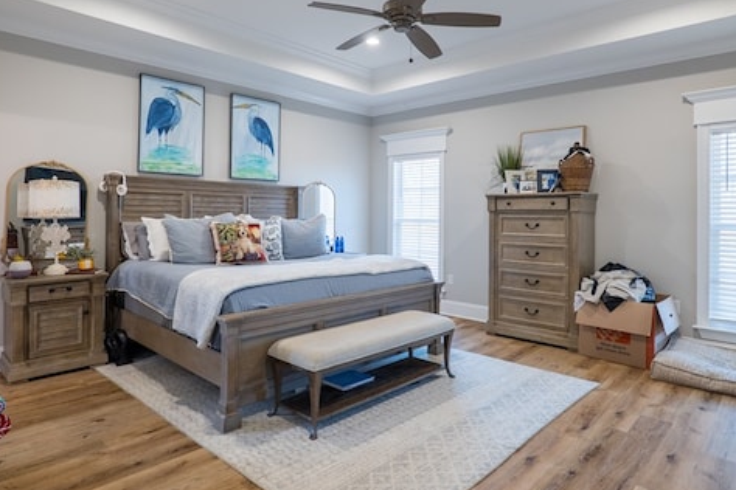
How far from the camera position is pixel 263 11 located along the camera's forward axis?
4.00m

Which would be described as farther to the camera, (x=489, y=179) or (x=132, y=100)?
(x=489, y=179)

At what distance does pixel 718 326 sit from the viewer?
382 cm

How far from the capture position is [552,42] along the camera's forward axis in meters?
4.11

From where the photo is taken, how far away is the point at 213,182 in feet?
15.9

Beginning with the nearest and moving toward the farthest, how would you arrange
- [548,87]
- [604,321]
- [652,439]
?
1. [652,439]
2. [604,321]
3. [548,87]

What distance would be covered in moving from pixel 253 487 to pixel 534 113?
4.25 metres

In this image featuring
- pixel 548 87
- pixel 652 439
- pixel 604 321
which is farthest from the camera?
pixel 548 87

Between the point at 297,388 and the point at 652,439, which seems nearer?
the point at 652,439

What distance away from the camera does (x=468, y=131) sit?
5386mm

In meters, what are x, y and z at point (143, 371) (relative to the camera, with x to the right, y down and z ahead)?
(-1.69, 0.95, 3.76)

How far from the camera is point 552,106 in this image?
470 cm

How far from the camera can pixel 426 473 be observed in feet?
7.55

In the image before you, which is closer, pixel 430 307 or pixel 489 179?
pixel 430 307

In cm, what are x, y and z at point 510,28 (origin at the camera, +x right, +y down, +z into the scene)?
(134, -205, 425)

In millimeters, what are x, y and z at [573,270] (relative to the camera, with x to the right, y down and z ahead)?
(1848, 222, 4160)

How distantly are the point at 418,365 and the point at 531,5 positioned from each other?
305cm

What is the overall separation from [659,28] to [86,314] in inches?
197

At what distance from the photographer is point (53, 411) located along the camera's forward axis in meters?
3.04

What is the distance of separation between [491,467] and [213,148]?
3959 mm

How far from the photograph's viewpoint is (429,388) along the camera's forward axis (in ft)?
11.0

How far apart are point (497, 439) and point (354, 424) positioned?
81cm

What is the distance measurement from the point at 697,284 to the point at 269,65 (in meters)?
4.42
